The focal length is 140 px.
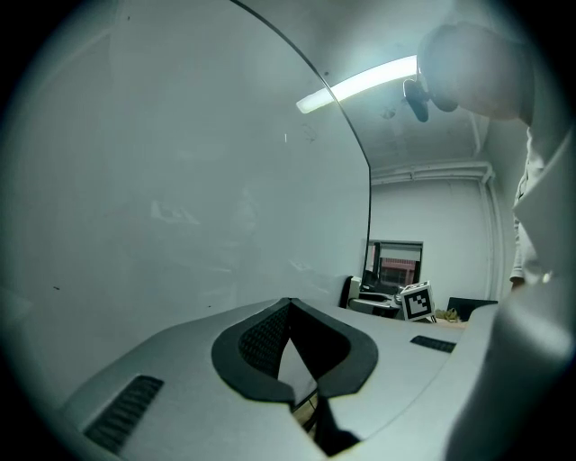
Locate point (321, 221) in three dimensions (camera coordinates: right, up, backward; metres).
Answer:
(0.059, 0.017, -0.232)

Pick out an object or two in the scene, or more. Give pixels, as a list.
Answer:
- board [162,180]

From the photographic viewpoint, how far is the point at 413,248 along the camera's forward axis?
1814 mm

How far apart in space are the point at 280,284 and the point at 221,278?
7.6 centimetres

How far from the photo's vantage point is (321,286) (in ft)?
0.790

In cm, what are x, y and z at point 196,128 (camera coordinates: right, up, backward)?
(-7.9, 8.8, -8.7)

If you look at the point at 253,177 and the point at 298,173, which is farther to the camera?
the point at 298,173

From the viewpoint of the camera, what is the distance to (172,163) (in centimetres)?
7.9

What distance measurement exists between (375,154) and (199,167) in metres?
2.543

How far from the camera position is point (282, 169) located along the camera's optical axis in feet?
0.530

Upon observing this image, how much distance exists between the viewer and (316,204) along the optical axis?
0.718ft

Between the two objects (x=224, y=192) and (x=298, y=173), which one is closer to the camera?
(x=224, y=192)

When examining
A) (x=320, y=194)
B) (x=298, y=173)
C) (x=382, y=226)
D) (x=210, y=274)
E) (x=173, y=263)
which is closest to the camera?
(x=173, y=263)

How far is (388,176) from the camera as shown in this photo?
1.957 m

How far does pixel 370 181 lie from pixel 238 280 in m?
0.680

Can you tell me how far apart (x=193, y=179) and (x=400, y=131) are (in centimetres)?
227.3

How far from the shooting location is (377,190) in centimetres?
232.0

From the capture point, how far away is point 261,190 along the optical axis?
0.141 m
